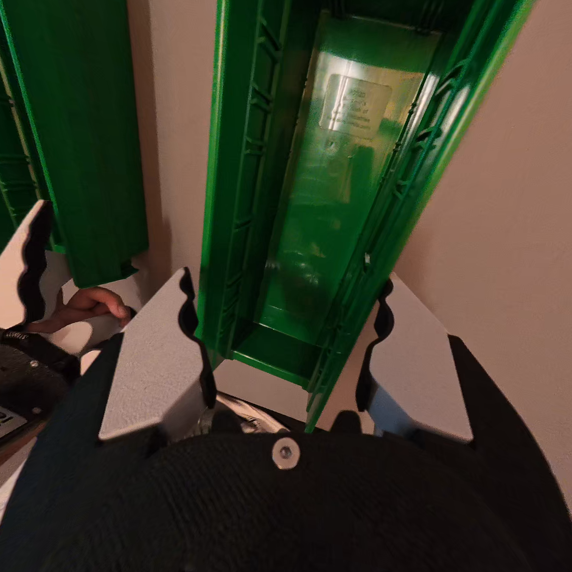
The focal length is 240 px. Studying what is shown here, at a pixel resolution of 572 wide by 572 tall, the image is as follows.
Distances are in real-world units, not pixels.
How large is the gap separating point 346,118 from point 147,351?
18.3 centimetres

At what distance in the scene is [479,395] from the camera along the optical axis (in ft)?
0.21

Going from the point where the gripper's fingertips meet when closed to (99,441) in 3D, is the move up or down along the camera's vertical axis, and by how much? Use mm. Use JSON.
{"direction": "down", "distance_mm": 50}

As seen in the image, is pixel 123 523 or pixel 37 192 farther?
pixel 37 192

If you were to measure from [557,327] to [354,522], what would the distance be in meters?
0.31

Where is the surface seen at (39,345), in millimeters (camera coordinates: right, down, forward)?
(-197, 47, 192)

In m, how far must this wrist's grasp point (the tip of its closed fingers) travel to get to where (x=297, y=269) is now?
0.07

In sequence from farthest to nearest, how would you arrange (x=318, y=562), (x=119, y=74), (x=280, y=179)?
(x=119, y=74) > (x=280, y=179) > (x=318, y=562)

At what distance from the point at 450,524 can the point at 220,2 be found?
0.17m

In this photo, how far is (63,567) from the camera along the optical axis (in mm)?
37

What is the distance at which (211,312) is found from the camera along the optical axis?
17.3 cm

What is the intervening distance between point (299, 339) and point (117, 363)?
19.7 centimetres

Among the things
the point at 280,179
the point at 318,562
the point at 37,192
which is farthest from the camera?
the point at 37,192

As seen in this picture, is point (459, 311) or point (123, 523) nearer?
point (123, 523)

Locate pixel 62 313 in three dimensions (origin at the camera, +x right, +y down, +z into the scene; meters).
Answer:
(-0.215, 0.026, 0.231)

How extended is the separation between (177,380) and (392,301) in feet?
0.28

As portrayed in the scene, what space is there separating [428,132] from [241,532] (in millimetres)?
152

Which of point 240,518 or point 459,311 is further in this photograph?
point 459,311

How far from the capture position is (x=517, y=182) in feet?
0.62

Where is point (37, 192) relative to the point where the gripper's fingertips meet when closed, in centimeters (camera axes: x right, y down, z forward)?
(-25.6, -8.2, 9.4)

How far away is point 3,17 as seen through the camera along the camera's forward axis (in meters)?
0.14

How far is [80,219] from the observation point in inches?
8.16

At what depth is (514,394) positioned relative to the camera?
27.1 cm

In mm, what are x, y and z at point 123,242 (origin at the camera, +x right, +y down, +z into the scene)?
(-178, -48, 263)

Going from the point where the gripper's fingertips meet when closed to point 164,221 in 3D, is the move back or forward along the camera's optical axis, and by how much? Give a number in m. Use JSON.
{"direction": "forward", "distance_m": 0.134}

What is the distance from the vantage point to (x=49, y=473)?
50 millimetres

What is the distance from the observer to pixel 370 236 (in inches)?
6.33
